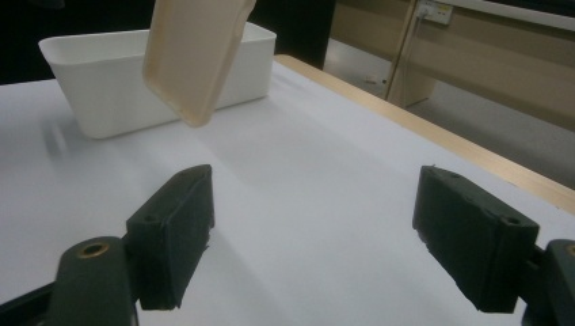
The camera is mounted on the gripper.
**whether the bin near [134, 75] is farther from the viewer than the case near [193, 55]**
Yep

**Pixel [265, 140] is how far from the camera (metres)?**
0.38

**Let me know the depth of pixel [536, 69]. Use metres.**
1.31

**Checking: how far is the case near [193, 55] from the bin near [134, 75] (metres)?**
0.13

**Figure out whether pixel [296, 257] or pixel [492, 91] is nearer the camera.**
pixel [296, 257]

